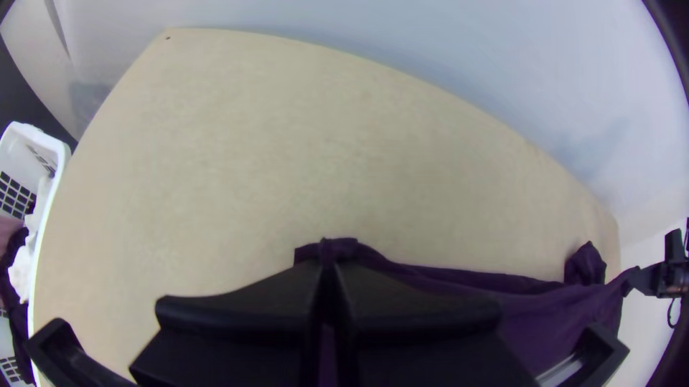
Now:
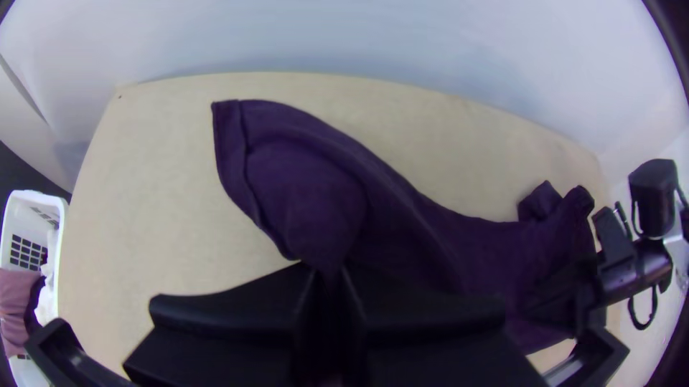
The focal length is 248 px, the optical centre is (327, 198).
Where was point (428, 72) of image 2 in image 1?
[513, 110]
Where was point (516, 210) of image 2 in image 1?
[563, 267]
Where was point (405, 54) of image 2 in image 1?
[502, 87]
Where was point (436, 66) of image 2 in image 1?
[522, 106]
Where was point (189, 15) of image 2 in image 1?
out of view
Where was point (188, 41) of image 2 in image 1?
out of view
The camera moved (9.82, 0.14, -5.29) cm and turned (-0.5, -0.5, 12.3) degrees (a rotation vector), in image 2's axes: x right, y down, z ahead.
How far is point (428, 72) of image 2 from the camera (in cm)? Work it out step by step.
Match in image 1: (513, 110)
Lens distortion: too large to triangulate
Depth ≈ 34.4 cm
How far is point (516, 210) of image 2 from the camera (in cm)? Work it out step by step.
Match in image 1: (563, 267)
Lens distortion: too large to triangulate
Depth ≈ 27.8 cm
